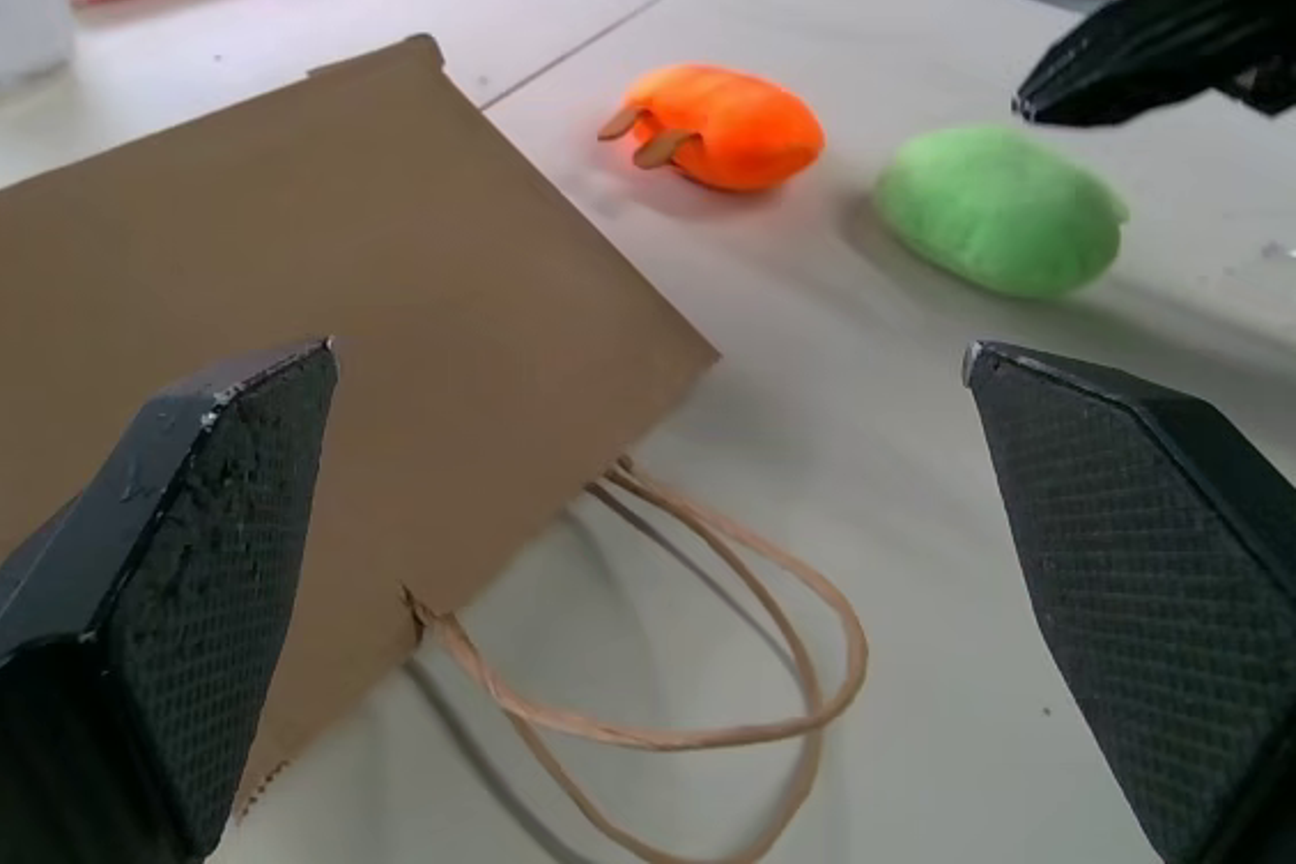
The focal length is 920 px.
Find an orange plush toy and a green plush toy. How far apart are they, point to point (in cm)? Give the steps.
Orange plush toy: pixel (731, 129), depth ~ 37.1 cm
Green plush toy: pixel (982, 198), depth ~ 35.2 cm
Difference in the image plane ~ 9.8 cm
Depth difference = 37.1 - 35.2 = 1.9 cm
Total distance = sqrt(difference in the image plane**2 + depth difference**2) = sqrt(9.8**2 + 1.9**2) = 10.0 cm
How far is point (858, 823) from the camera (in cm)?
19.8
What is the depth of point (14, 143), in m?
0.39
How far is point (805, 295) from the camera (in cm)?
35.3
